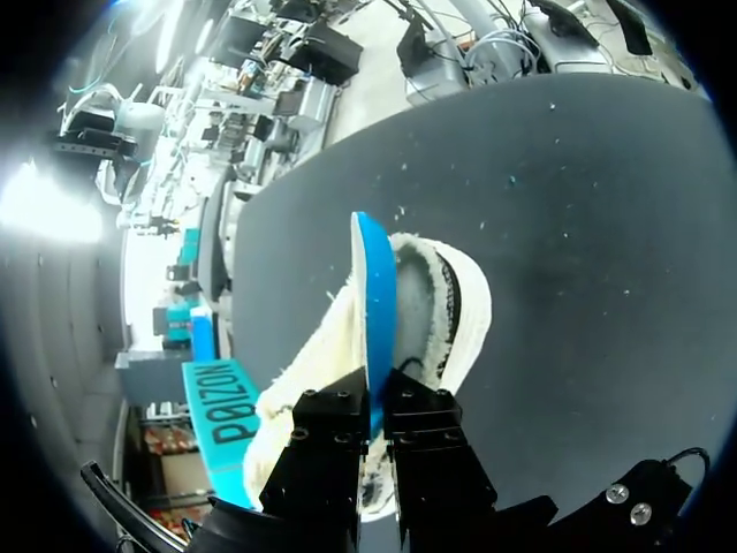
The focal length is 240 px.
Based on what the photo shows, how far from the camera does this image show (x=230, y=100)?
49.50 inches

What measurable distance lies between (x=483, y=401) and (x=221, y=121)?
3.871 m

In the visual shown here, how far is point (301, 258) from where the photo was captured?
11.32 inches

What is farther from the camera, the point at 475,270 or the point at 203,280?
the point at 203,280

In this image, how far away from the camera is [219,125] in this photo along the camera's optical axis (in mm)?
2320

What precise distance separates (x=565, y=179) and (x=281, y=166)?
243.5 centimetres

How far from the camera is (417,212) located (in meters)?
0.170

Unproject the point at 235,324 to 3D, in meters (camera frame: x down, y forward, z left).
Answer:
(0.105, 0.542, 0.355)

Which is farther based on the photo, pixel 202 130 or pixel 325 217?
pixel 202 130

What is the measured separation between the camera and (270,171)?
2.366 m

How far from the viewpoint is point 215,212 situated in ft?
3.346

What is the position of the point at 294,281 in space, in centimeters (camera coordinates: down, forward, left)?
(-0.2, 29.8, 10.3)

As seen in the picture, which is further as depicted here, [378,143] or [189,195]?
[189,195]

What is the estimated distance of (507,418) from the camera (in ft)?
0.380

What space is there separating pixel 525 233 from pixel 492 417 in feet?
0.370

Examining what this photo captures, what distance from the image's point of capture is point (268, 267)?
0.367 metres

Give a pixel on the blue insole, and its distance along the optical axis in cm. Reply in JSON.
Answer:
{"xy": [371, 311], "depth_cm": 9.0}

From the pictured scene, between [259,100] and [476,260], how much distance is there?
2178 millimetres
